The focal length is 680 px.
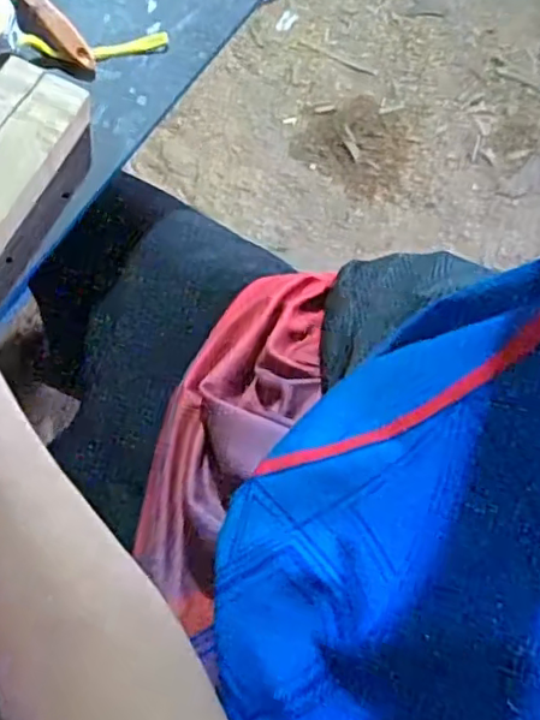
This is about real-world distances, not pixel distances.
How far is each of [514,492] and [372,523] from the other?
3.01 inches

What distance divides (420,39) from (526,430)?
1.56 meters

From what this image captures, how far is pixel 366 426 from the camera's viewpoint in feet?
1.18

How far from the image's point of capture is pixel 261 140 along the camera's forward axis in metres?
1.45

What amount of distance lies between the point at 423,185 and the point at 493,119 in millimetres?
265

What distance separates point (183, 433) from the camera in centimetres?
46.3

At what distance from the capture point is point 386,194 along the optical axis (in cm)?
144.0

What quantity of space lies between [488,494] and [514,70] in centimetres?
157.4

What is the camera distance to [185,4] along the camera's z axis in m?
0.58

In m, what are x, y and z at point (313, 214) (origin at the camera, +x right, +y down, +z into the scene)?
(0.081, -0.300, 1.399)

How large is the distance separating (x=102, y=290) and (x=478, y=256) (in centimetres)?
106.7

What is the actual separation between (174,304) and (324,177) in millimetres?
953

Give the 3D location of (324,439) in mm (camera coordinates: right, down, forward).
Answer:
(25, 39, 368)

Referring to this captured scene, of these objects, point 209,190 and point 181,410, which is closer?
point 181,410

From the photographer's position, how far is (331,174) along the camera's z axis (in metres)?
1.44

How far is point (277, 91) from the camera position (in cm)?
148.9

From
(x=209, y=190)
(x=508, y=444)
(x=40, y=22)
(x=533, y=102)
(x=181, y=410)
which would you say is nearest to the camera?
(x=508, y=444)

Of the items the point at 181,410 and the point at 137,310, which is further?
the point at 137,310

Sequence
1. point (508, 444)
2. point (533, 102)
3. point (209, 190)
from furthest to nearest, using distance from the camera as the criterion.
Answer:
point (533, 102) → point (209, 190) → point (508, 444)

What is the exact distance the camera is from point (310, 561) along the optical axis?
35.5 centimetres

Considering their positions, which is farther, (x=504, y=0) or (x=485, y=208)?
(x=504, y=0)

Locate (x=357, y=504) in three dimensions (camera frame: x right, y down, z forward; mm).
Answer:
(39, 68, 352)

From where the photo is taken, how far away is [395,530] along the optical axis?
1.083 feet
